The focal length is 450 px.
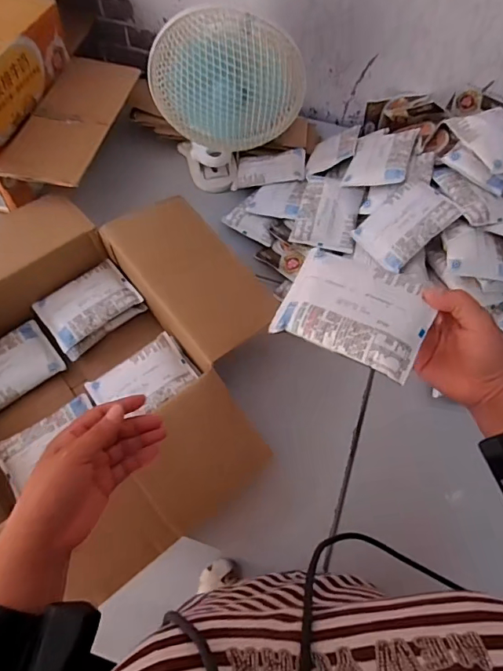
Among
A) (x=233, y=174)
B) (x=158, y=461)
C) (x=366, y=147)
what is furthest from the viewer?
(x=233, y=174)

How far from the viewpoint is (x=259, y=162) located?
0.796m

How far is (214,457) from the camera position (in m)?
0.552

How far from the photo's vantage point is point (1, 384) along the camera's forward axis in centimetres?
62.0

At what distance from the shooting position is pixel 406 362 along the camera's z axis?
0.372 metres

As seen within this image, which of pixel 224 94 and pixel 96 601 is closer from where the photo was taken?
pixel 96 601

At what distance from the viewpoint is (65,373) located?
654 millimetres

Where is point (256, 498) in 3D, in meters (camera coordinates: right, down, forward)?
(0.006, 0.200, 0.551)

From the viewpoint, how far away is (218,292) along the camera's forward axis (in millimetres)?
590

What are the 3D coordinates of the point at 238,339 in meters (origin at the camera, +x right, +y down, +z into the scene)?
(-0.016, 0.005, 0.588)

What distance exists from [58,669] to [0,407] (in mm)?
407

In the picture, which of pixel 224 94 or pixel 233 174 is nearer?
pixel 224 94

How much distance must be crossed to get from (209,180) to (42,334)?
39.2 cm

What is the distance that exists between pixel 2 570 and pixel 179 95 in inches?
24.81

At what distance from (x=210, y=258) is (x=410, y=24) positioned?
1.710 ft

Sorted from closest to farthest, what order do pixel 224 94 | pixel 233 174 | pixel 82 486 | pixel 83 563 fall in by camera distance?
pixel 82 486 → pixel 83 563 → pixel 224 94 → pixel 233 174

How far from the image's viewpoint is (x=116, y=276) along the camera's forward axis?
0.679m

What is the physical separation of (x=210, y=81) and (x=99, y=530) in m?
0.598

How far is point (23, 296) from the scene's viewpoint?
63.2cm

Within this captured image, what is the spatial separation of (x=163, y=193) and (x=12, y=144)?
244 millimetres

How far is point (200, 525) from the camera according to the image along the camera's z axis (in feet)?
1.732

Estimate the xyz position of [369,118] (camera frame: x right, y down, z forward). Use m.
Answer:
(0.215, -0.392, 0.817)

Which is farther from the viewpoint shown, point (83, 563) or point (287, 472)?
point (287, 472)
